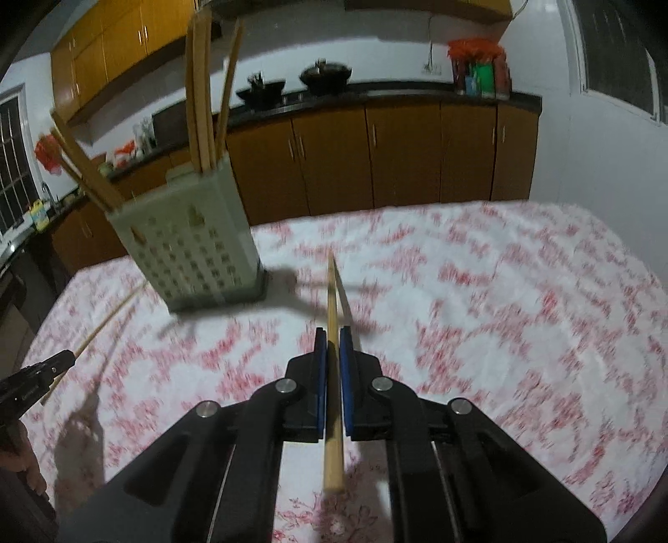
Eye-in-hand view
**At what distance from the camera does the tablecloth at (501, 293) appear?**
The camera is 22.5 cm from the tablecloth at (501, 293).

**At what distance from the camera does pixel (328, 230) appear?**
The camera is 35.4 cm from pixel (328, 230).

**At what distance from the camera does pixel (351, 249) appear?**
The camera is 31.7 cm from pixel (351, 249).

